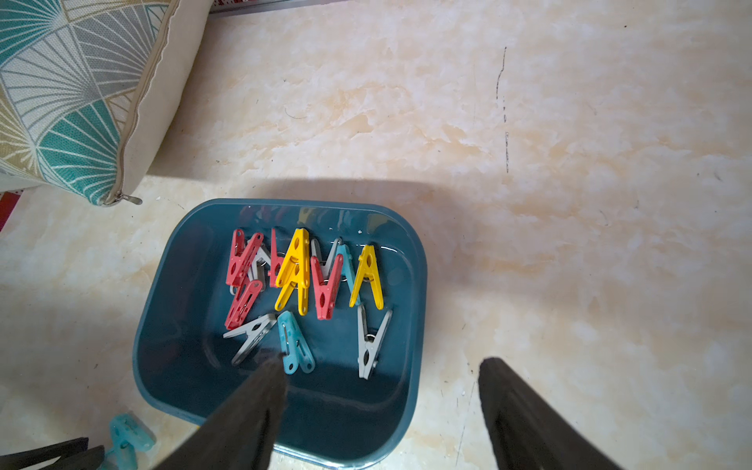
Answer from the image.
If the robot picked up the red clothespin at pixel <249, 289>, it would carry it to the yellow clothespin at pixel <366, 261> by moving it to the right in the frame.
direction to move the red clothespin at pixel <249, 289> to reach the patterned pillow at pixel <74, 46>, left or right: left
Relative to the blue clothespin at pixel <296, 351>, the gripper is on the right.
